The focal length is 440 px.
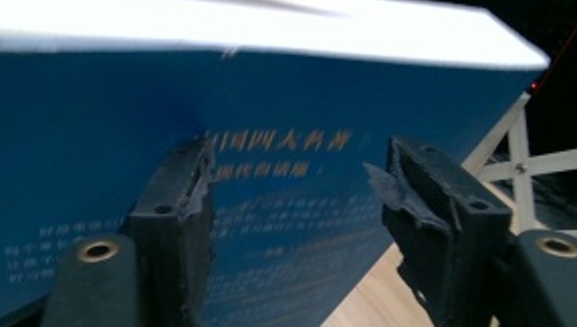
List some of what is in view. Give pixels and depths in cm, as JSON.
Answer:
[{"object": "blue cover", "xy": [37, 160], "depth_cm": 9.9}]

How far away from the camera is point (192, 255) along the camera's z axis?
76mm

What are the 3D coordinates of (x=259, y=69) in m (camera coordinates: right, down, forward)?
(-0.007, -0.023, 0.105)

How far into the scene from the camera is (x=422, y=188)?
86 mm

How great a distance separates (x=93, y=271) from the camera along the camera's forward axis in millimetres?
61

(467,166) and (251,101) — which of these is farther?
(467,166)

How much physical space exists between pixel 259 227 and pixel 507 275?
0.098 metres

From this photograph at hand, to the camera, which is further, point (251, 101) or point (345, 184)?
point (345, 184)

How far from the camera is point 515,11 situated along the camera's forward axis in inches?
61.68

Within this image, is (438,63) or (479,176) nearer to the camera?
(438,63)

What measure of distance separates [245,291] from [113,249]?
0.134 metres

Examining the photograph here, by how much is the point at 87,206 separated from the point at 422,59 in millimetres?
100

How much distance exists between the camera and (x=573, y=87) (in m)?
1.703

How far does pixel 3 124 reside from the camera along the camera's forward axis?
0.293 ft

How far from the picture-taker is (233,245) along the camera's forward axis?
0.159 meters

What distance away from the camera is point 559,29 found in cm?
170.9

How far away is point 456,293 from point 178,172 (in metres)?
0.053

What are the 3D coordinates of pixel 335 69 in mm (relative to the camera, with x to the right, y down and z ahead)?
(12, -24, 113)
